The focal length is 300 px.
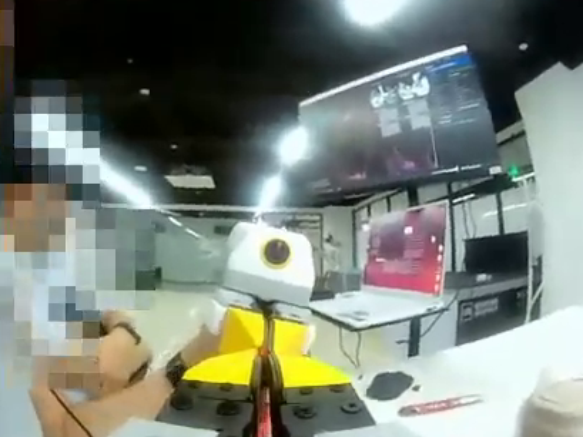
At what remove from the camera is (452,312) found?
196.4cm

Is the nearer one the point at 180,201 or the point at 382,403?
the point at 382,403

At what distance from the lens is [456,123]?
25.14 inches

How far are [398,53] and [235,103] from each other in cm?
177.2

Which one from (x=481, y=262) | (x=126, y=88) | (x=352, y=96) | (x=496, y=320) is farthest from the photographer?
(x=481, y=262)

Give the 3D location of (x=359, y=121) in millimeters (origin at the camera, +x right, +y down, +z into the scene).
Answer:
(204, -281, 836)

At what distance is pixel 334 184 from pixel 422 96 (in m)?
0.369

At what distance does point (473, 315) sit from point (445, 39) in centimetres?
223.2

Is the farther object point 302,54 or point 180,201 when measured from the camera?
point 180,201

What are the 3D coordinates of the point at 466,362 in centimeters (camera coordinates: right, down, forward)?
(40.0, 32.3, 53.9)

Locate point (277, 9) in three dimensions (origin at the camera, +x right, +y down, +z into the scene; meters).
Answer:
(-0.072, -1.546, 1.837)

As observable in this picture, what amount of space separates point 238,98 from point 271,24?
1.100m

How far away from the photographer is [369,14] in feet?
5.120

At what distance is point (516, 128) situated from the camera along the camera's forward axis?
289.3 cm

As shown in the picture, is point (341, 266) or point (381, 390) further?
point (341, 266)

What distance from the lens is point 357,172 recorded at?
84.0 cm

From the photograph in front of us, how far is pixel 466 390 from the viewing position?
1.318ft

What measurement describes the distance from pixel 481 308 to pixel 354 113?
80.21 inches

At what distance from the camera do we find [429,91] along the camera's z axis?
68.5 cm

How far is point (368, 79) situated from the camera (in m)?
0.813

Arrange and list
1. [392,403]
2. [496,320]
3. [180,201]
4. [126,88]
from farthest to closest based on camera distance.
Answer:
[180,201] → [126,88] → [496,320] → [392,403]

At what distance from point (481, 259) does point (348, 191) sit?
3.242m

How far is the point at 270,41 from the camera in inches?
86.56
